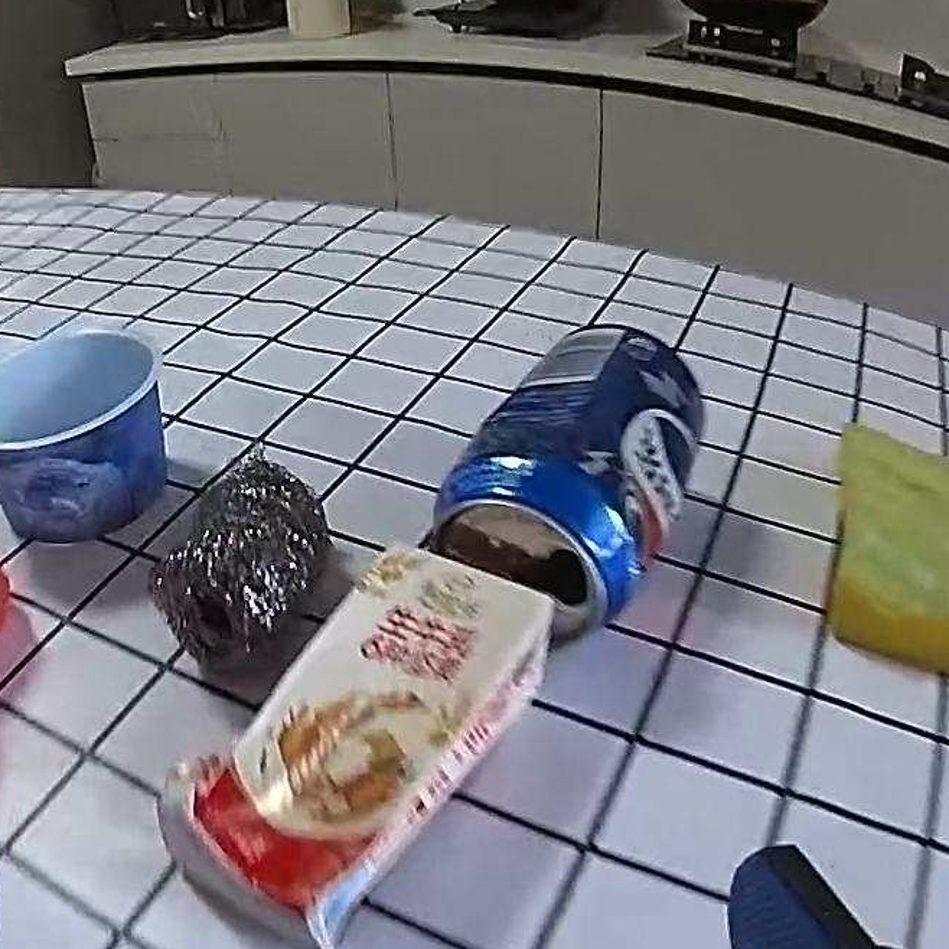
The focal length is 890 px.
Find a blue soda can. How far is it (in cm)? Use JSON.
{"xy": [568, 489], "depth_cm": 22.9}
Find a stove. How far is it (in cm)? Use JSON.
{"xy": [729, 46], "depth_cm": 133.7}
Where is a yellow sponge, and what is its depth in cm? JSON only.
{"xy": [913, 586], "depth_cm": 23.7}
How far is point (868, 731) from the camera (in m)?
0.227
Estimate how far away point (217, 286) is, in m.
0.481
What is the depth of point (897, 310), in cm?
128.3
